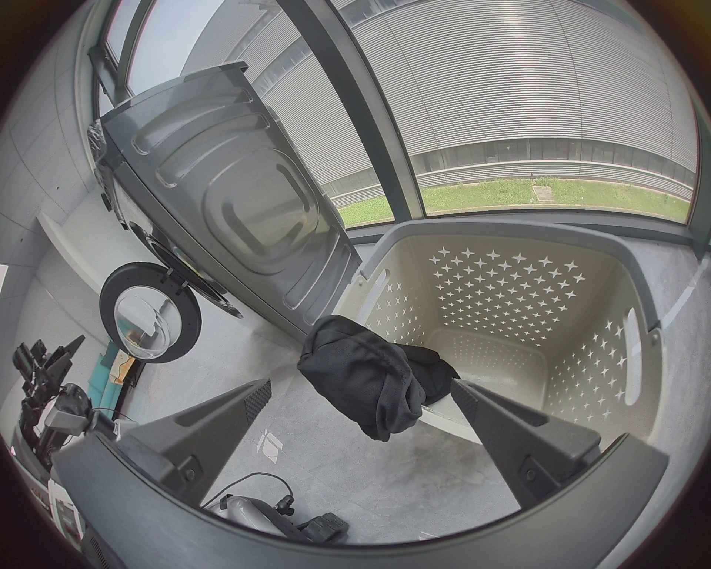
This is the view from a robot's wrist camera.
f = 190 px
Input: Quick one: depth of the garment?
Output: Relative to the camera, the garment sits at a depth of 16.9 cm.
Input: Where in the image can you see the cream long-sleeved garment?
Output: I'd need a view that shows the cream long-sleeved garment, and this one doesn't.
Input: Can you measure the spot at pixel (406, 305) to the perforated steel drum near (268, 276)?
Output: I can't see the perforated steel drum here.
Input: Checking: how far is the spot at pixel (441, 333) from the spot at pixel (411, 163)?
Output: distance from the spot at pixel (441, 333) to the spot at pixel (411, 163) is roughly 59.5 cm
